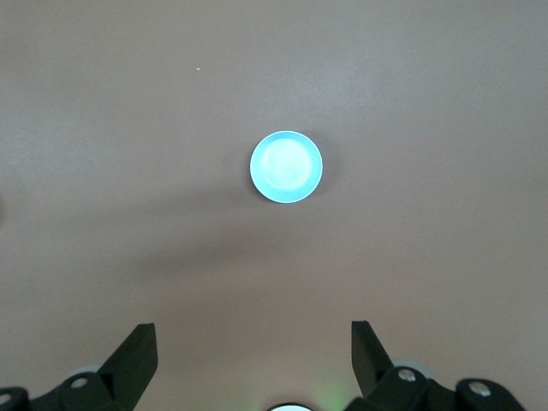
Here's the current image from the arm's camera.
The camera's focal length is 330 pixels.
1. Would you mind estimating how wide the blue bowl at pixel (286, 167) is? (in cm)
Best guess: 12.5 cm.
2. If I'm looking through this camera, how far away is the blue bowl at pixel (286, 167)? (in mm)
588 mm, roughly.
